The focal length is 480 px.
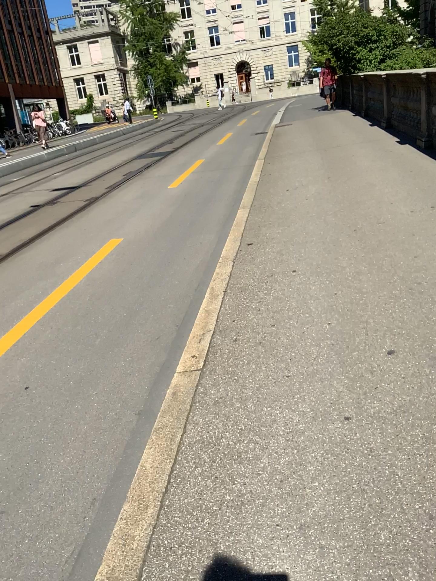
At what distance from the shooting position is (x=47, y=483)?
6.89ft

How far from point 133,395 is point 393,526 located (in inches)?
59.2

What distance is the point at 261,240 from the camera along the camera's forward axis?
4.51 meters

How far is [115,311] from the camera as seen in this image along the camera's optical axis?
12.3 ft

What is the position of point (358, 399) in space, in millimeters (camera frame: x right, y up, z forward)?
(622, -492, 2150)

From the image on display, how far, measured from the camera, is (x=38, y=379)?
2930mm

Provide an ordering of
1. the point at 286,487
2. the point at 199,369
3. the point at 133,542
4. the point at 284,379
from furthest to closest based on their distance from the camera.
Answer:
the point at 199,369, the point at 284,379, the point at 286,487, the point at 133,542

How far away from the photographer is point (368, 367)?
7.75 feet

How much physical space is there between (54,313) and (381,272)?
2.54 meters

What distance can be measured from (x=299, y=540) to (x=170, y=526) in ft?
1.46

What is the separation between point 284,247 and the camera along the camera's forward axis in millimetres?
4211

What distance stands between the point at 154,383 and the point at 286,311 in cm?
95

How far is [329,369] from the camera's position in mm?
2398

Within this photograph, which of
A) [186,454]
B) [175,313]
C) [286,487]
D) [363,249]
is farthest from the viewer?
[363,249]

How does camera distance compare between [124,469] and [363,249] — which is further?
[363,249]

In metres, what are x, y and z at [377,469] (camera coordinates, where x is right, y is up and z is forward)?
(0.58, -0.66, 1.77)

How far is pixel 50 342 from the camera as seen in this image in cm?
339

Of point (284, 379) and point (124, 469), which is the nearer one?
point (124, 469)

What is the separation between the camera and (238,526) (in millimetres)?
1627

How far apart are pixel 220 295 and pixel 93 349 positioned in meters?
0.97

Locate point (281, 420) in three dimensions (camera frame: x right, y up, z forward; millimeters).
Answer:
(274, -572, 2109)

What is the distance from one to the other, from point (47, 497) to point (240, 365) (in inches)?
43.4
